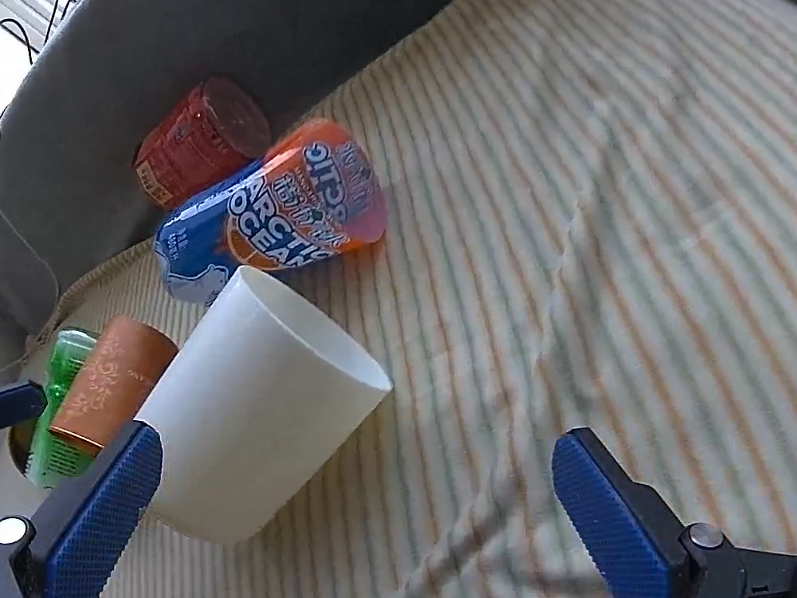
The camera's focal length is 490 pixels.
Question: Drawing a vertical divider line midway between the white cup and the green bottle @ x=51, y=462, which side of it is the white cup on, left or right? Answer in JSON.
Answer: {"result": "right"}

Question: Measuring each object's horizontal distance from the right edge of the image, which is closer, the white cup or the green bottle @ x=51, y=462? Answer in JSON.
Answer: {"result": "the white cup"}

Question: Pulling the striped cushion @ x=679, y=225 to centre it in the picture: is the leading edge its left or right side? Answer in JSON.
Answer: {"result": "left"}

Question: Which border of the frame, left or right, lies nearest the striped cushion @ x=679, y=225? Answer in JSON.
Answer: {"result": "right"}

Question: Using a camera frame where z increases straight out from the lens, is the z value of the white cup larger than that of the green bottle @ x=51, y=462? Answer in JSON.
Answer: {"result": "no"}

